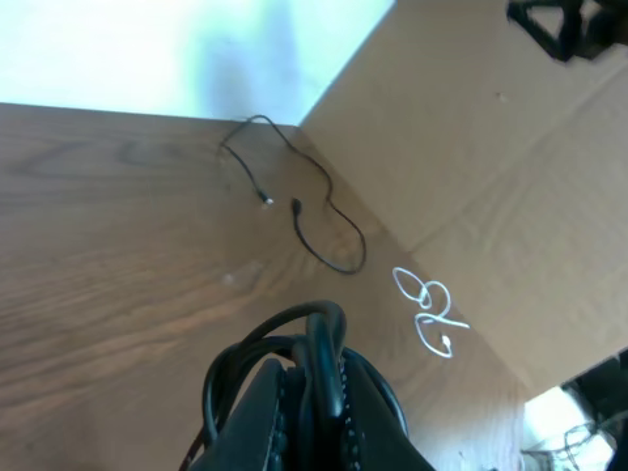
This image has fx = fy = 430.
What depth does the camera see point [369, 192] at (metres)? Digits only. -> 0.989
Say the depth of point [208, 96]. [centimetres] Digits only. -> 73.8
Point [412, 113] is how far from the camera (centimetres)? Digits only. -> 90.6
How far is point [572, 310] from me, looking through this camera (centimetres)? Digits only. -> 83.6
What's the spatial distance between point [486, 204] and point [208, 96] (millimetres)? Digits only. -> 582
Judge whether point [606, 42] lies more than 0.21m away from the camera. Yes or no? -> Yes.
